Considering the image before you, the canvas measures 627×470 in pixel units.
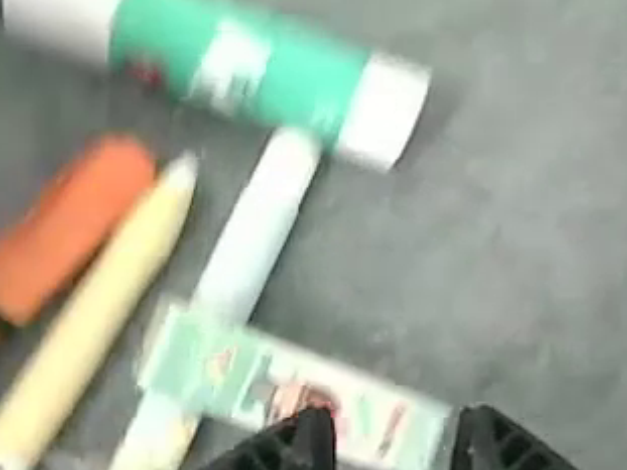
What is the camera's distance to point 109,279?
0.602 ft

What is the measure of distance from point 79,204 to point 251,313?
0.040 m

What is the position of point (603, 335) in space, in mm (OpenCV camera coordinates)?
(64, 22, 196)

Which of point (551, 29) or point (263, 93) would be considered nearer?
point (263, 93)

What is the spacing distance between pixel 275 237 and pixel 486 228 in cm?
4.7

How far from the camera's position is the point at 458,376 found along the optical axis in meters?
0.193

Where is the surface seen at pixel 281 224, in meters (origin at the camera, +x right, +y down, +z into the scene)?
(-0.007, -0.002, 0.191)

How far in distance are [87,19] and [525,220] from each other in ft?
0.323

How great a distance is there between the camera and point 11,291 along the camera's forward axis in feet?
0.595

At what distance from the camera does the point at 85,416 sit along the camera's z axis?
190 mm

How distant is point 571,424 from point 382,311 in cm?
4.9

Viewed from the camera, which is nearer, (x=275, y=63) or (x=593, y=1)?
(x=275, y=63)

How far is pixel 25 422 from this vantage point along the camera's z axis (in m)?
0.179

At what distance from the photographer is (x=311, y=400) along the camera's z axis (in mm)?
171

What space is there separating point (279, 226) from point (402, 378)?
42mm

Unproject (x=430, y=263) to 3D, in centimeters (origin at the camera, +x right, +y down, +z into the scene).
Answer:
(2.5, 0.6, 19.6)

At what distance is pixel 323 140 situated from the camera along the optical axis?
190 millimetres

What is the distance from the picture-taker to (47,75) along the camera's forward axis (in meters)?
0.199

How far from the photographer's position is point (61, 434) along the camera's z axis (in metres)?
0.189

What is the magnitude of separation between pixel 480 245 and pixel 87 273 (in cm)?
8.2
